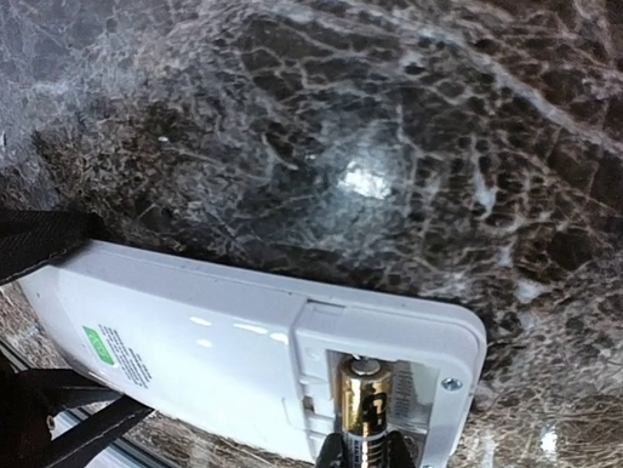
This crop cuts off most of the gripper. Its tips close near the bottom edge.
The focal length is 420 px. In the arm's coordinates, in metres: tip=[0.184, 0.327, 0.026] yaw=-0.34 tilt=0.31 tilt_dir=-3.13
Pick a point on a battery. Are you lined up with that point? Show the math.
Battery: at (366, 377)
Going straight down, the gripper lands at: (363, 449)
Error right in the picture ≈ 0.002 m
Error up in the picture ≈ 0.031 m
Picture right, in the arm's axes = (cos(yaw), sin(yaw)) = (cos(-0.34), sin(-0.34)) = (0.943, -0.333)
Picture up, in the arm's axes = (-sin(yaw), cos(yaw)) = (0.333, 0.943)
Move = error right · picture right + error up · picture up = 0.002 · (0.943, -0.333) + 0.031 · (0.333, 0.943) = (0.012, 0.029) m
Target = tip + move = (0.184, 0.327) + (0.012, 0.029) = (0.196, 0.356) m
Distance to move = √(0.012² + 0.029²) = 0.031 m
Lined up (within 0.02 m)? 0.031 ≥ 0.02, so no
